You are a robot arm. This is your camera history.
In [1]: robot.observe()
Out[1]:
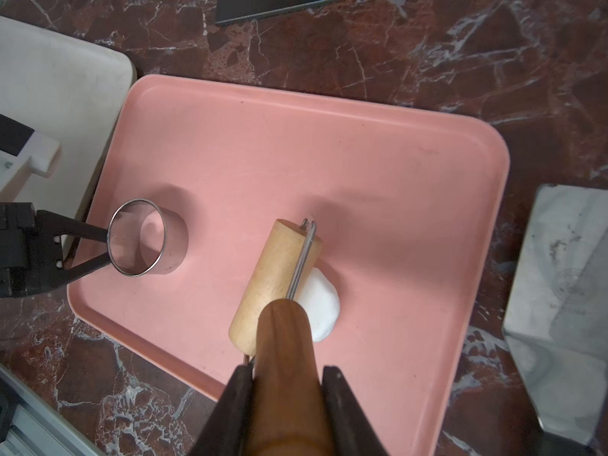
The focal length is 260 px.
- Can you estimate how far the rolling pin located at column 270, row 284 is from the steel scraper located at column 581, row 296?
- around 20.6 cm
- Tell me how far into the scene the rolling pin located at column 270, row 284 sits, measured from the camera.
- around 18.0 cm
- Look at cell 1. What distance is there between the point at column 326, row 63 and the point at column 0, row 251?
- around 30.8 cm
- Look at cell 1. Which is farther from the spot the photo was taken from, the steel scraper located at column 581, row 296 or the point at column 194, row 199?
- the point at column 194, row 199
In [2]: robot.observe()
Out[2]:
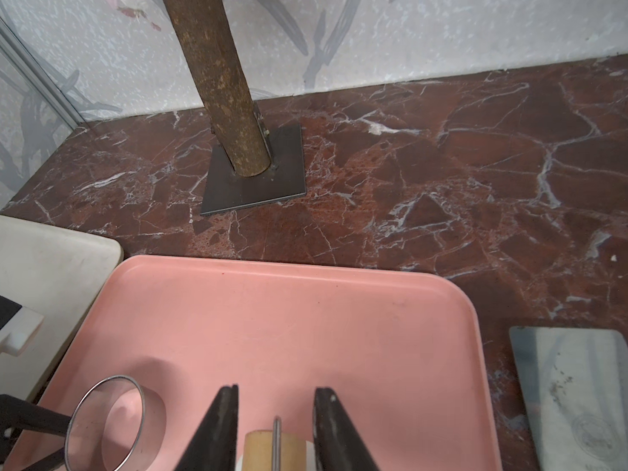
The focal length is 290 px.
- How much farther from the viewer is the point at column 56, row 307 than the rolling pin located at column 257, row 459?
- around 25.4 cm
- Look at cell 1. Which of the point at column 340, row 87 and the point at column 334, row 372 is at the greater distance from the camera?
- the point at column 340, row 87
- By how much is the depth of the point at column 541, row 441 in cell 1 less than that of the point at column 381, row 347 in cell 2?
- 7.8 cm
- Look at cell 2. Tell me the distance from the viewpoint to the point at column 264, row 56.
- around 48.4 cm
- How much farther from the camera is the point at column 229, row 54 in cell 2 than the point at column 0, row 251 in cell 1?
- 10.4 cm
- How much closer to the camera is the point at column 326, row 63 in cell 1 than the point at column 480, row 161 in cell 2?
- 9.5 cm
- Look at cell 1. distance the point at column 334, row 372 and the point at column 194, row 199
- around 23.3 cm
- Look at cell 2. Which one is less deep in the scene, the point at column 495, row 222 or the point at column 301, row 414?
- the point at column 301, row 414
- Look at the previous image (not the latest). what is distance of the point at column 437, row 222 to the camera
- around 21.0 cm
